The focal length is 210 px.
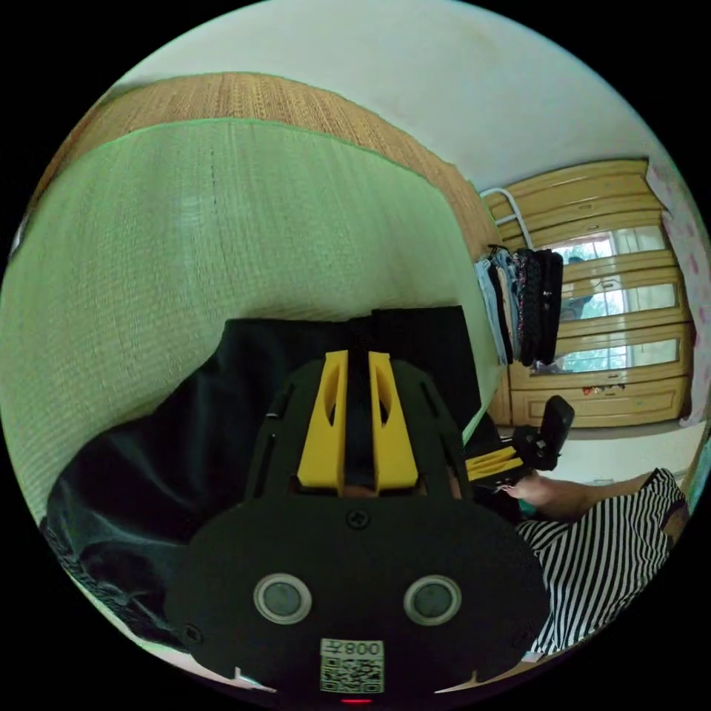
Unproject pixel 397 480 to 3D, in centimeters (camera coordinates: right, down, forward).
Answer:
(1.3, 3.9, 6.3)

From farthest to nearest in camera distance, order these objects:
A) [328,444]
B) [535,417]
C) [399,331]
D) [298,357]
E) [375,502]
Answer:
[535,417]
[399,331]
[298,357]
[328,444]
[375,502]

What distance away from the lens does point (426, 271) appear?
43.6cm

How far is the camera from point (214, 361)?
0.522ft

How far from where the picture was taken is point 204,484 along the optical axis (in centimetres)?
13.7

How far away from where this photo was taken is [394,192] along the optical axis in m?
0.39

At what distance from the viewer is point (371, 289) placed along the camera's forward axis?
314mm

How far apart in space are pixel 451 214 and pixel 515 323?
0.49 m

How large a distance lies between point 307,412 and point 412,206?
0.58 metres

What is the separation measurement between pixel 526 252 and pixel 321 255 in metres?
0.81

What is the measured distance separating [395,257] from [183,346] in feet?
1.20

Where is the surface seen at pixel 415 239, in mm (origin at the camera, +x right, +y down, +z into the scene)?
(127, -283, 420)

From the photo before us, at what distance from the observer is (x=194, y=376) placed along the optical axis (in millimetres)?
149

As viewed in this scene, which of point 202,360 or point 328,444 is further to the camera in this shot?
point 202,360

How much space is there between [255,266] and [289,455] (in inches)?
8.47

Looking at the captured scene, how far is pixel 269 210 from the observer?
21.3 cm

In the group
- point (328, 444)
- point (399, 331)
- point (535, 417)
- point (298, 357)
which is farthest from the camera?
point (535, 417)

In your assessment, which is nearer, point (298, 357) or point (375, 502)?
point (375, 502)

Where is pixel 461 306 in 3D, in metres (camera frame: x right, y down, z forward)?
(0.253, -0.141, 0.476)

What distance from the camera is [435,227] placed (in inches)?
20.13

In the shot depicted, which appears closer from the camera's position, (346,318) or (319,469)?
(319,469)

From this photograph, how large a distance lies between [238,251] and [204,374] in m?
0.14

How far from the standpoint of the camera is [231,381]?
0.16 m
